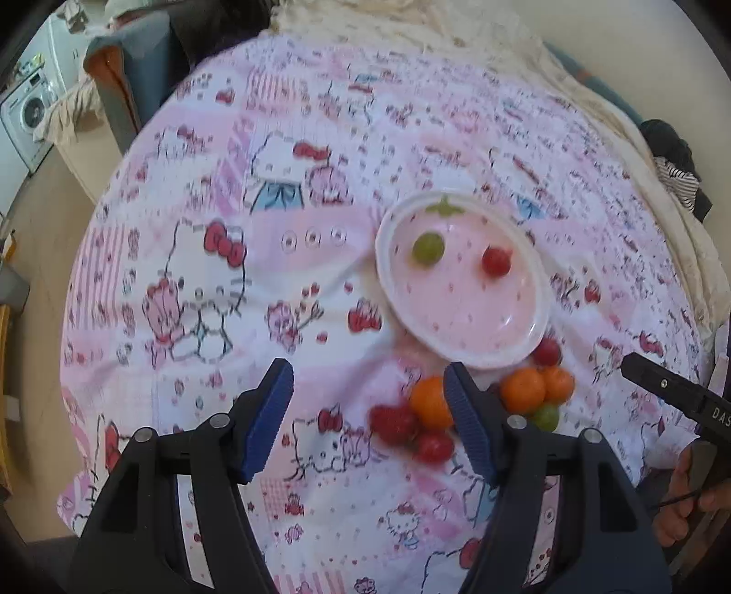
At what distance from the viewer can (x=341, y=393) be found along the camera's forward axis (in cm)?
19.4

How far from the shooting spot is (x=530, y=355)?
0.25m

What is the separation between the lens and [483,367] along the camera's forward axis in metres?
0.21

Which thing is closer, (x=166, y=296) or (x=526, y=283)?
(x=166, y=296)

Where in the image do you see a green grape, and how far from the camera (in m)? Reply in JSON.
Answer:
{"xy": [546, 416], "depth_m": 0.197}

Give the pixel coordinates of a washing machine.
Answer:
(32,109)

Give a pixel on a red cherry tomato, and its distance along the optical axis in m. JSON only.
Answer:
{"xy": [496, 261], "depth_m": 0.275}

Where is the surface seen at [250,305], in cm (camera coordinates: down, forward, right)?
(1.0, 21.9, -9.7)

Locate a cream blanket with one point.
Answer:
(411, 27)

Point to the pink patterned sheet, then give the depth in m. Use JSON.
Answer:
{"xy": [205, 273], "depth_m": 0.207}

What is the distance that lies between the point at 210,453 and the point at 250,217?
0.721ft

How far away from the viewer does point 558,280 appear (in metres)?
0.30

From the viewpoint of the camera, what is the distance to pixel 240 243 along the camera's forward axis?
22.4 cm

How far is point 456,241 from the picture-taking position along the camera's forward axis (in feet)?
0.98

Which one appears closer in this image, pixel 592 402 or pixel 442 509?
pixel 442 509

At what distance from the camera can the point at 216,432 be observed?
0.218 ft

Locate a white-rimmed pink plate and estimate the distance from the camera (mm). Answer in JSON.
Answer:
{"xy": [389, 273], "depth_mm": 242}

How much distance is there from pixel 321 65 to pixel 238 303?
509 millimetres

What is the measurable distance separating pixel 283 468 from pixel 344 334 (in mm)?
114

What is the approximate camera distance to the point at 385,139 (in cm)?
33.6

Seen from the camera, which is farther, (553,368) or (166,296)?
(553,368)

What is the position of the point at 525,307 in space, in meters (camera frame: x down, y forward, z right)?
(0.016, 0.271, 0.171)

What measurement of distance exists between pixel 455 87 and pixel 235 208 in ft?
1.69
